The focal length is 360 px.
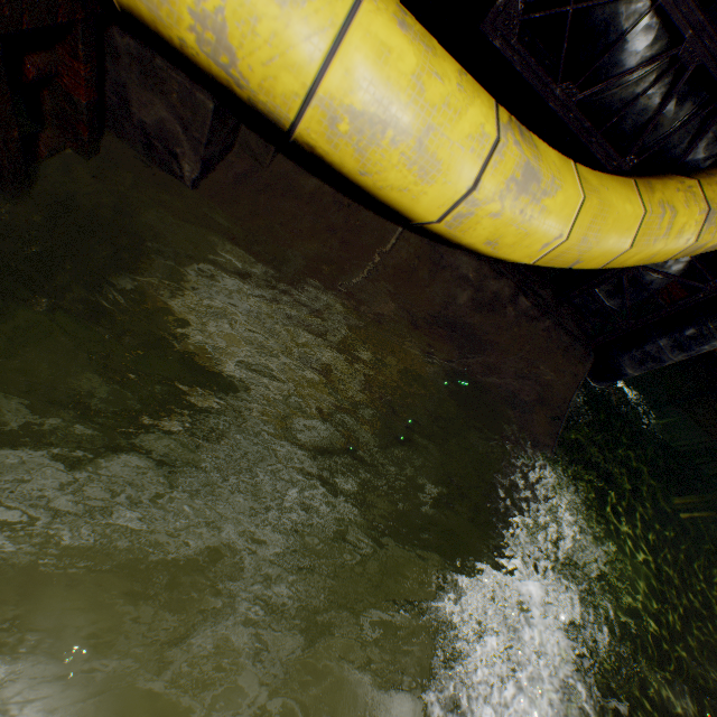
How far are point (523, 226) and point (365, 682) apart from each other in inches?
72.7

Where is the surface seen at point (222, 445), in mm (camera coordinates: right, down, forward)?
(-508, 324, 1337)

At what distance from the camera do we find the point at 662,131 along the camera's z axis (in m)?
2.33

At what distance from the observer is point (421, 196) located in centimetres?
109

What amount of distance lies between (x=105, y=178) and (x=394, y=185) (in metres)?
1.11

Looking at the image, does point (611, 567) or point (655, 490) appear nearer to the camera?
point (611, 567)

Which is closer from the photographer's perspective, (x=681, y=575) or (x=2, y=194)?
(x=2, y=194)

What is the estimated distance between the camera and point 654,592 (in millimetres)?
10867

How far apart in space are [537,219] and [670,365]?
45.1 feet

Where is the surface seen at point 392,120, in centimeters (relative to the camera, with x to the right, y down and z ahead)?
(9, -61, 92)

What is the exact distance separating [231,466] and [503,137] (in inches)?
55.3

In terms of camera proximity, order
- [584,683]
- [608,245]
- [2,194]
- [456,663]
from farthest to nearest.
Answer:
[584,683] → [456,663] → [608,245] → [2,194]

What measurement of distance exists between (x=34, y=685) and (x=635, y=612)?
14337mm

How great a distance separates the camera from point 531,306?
2088 millimetres

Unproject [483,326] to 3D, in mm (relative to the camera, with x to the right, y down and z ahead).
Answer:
(696, -178, 1997)

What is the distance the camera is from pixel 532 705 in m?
6.51

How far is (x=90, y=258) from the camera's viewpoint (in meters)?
1.23

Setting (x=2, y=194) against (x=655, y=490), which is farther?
(x=655, y=490)

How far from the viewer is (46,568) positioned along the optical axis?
3.18ft

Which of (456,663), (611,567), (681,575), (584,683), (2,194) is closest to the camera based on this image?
(2,194)

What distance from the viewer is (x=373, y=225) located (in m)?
1.80

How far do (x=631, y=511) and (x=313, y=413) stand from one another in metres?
15.2

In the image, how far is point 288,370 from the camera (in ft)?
4.78
